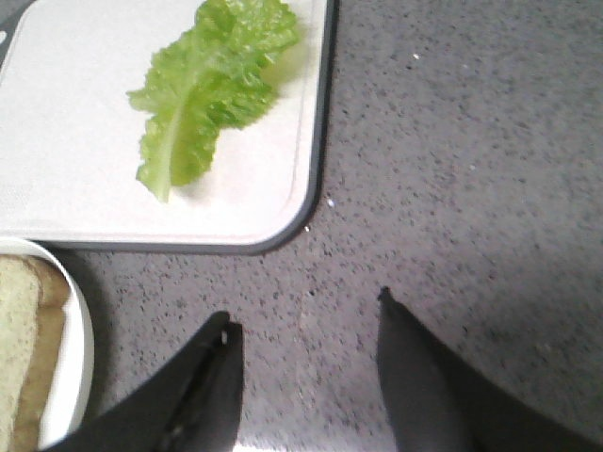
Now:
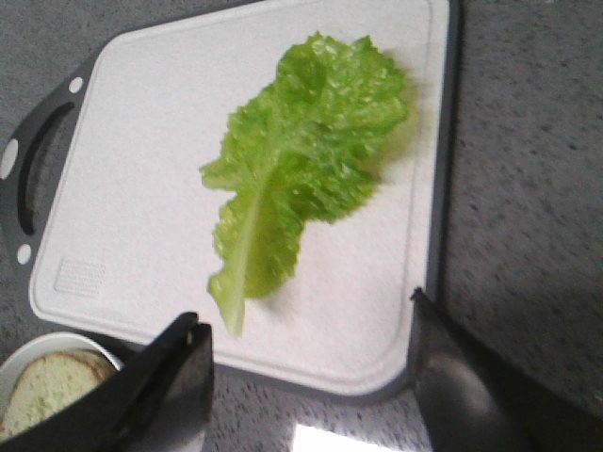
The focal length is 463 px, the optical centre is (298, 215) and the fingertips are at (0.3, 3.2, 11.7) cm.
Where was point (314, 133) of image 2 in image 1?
[227, 54]
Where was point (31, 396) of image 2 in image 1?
out of view
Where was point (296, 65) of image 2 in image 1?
[211, 11]
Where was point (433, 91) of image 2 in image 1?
[317, 32]
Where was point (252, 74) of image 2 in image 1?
[172, 25]
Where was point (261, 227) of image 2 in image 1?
[182, 132]
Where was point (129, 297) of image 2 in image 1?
[58, 206]
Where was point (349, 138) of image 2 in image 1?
[254, 54]
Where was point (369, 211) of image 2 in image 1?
[270, 117]
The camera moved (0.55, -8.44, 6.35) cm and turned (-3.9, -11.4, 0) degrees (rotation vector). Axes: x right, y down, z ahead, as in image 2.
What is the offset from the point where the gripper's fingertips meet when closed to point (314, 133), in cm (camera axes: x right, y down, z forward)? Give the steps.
Same point in image 1: (227, 54)
Lens distortion: small
Without the rotation = (227, 54) rotated by (3.9, 11.4, 0) degrees = (319, 20)
Disparity in y = 20 - 133 = -113 px
Pixels from centre = 20 - 215 = -195 px
Depth = (focal length * move down - pixels from centre * move ahead) / disparity = (463 * (-8.44) - (-195) * 6.35) / (-113) = (-3907.72 - (-1238.25)) / (-113) = -2669.47 / (-113) = 23.6 cm
Right of the camera = (x - centre x) * depth / focal length = (314 - 298) * 23.6 / 463 = 0.8 cm
Down from the camera = (y - centre y) * depth / focal length = (133 - 215) * 23.6 / 463 = -4.2 cm
Offset = (right, down, depth) - fingertips = (0.8, -4.2, 23.6) - (0.3, 3.2, 11.7) = (0.5, -7.4, 11.9) cm
Between the fingers? no
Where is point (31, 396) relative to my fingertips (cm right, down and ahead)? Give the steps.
Same point in image 1: out of view, so can't triangulate
Depth ~ 28.0 cm
Right of the camera ~ -16.0 cm
Down from the camera ~ 10.9 cm
Offset = (right, down, depth) - fingertips = (-16.0, 10.9, 28.0) - (0.3, 3.2, 11.7) = (-16.3, 7.7, 16.3) cm
Between the fingers? no
